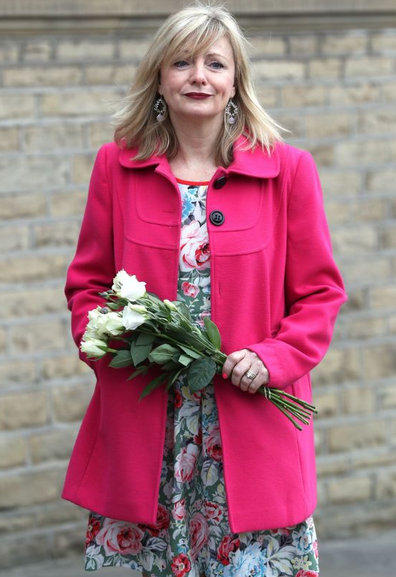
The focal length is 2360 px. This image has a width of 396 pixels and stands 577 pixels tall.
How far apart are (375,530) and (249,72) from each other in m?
5.99

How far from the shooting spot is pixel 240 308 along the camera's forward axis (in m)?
6.16

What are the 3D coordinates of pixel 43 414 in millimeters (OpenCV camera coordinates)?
(-684, 560, 10484)

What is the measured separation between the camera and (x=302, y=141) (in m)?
11.4

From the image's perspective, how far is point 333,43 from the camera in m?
11.5

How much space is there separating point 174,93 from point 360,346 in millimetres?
5673

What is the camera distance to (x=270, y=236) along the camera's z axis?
6.27 metres

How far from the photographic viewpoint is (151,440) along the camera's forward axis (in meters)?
6.23

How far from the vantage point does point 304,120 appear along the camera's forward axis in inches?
449

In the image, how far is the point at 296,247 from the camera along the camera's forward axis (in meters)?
6.31

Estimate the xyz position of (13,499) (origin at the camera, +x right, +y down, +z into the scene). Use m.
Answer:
(-0.82, 0.93, 10.44)

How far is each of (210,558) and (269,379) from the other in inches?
23.4

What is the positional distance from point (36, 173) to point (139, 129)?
151 inches

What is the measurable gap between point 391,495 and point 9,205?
300 centimetres

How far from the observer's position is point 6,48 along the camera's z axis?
1002cm

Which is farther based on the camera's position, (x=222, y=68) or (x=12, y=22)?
(x=12, y=22)

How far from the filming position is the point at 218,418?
6217 millimetres

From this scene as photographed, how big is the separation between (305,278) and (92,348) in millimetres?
692

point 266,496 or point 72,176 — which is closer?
point 266,496

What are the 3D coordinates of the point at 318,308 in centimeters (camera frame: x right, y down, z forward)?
(32, 5, 623)

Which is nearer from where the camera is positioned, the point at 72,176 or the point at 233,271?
the point at 233,271
